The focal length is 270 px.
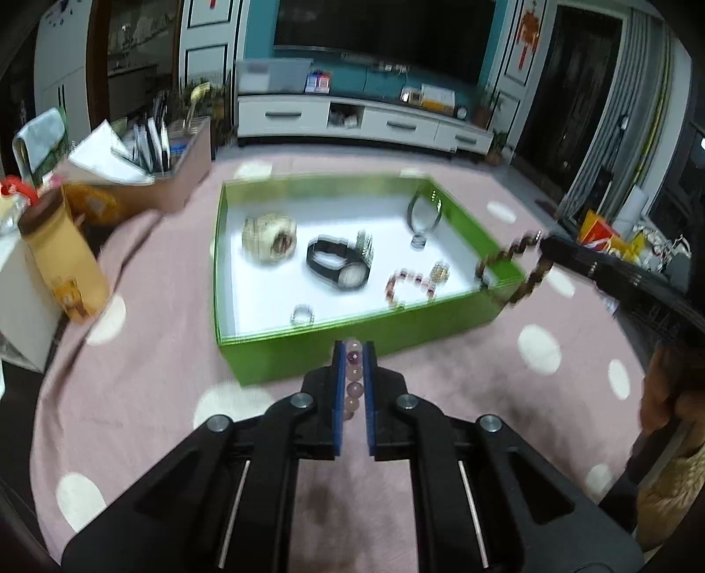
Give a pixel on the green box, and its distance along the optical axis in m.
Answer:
(294, 353), 0.174 m

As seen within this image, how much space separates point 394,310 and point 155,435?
212 mm

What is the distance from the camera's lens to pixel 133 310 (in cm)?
21.3

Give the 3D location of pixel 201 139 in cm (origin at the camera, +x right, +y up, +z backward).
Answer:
(-25.2, 23.5, -35.7)

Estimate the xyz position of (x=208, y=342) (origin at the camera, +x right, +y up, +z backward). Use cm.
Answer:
(-12.8, -5.6, -21.3)

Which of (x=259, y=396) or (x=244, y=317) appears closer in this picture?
(x=259, y=396)

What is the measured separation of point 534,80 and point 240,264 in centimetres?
311.9

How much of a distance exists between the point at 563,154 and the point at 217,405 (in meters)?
3.239

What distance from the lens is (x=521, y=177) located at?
226.2cm

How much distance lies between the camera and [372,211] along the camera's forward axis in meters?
0.368

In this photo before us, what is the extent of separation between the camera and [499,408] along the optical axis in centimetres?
20.8

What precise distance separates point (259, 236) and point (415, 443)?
0.808 ft

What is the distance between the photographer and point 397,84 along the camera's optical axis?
1.713 meters

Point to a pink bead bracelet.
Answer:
(354,379)

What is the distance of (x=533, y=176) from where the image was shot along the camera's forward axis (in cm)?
220.3

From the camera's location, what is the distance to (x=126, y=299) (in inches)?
8.62

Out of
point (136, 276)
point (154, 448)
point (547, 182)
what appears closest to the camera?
point (154, 448)

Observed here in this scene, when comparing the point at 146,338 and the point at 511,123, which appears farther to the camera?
the point at 511,123

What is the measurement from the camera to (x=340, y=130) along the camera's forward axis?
1.657 metres
